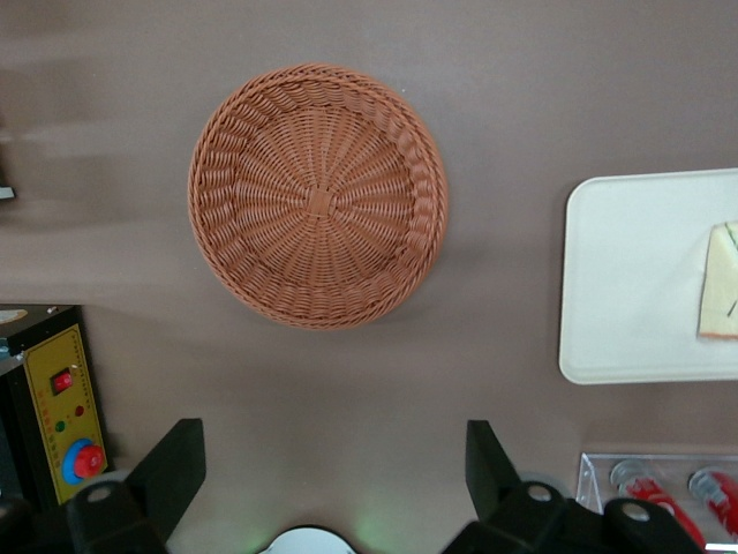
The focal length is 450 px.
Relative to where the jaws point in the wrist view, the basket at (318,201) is 8.6 centimetres up.
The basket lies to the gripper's left.
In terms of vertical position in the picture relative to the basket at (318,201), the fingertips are further down.
